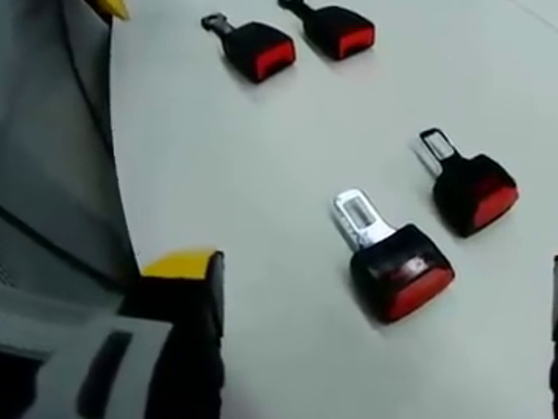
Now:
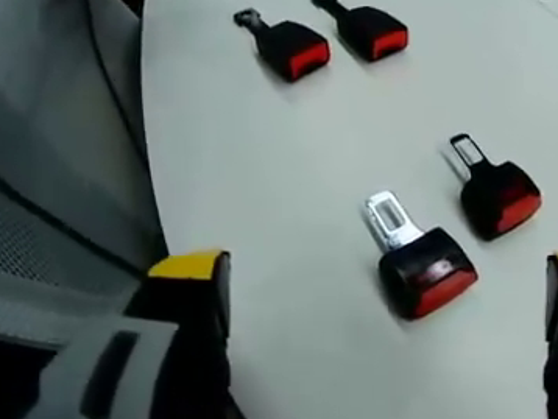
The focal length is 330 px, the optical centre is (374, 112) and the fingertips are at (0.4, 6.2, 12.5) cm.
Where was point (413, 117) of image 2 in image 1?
[381, 114]
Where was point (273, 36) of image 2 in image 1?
[239, 38]
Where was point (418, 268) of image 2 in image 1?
[392, 267]
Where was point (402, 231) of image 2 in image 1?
[373, 229]
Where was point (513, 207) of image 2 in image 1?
[489, 201]
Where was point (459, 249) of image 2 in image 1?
[433, 247]
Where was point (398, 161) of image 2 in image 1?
[367, 158]
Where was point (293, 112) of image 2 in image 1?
[260, 113]
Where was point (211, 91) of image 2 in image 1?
[177, 93]
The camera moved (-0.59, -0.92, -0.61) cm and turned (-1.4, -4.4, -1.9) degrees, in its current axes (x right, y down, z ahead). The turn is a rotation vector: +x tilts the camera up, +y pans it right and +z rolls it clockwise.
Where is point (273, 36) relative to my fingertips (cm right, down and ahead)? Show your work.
Same point in image 1: (239, 38)
Lens distortion: too large to triangulate
Depth by eye: about 30.5 cm
Right of the camera: about -9.8 cm
Down from the camera: about -7.4 cm
Offset = (right, down, depth) - fingertips = (-9.8, -7.4, 30.5) - (0.4, 6.2, 12.5) = (-10.2, -13.6, 18.0) cm
Between the fingers? no
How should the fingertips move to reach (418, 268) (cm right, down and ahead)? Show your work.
Same point in image 1: (392, 267)
Lens distortion: too large to triangulate
Depth by eye: about 17.4 cm
Right of the camera: about 2.6 cm
Down from the camera: about 9.0 cm
Offset = (right, down, depth) - fingertips = (2.6, 9.0, 17.4) - (0.4, 6.2, 12.5) = (2.2, 2.8, 4.9) cm
Between the fingers? no
